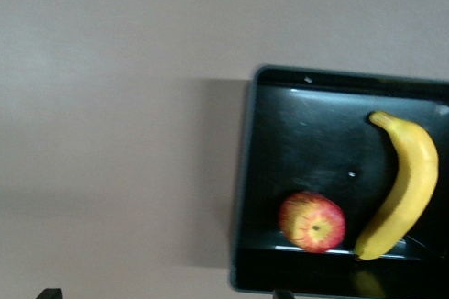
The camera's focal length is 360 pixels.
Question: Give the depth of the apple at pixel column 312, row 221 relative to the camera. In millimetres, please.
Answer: 411 mm

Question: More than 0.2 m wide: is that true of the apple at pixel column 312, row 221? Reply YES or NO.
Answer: NO

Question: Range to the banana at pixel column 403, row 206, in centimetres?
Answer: 43.4 cm

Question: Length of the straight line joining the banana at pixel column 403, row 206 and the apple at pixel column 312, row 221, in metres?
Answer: 0.124 m

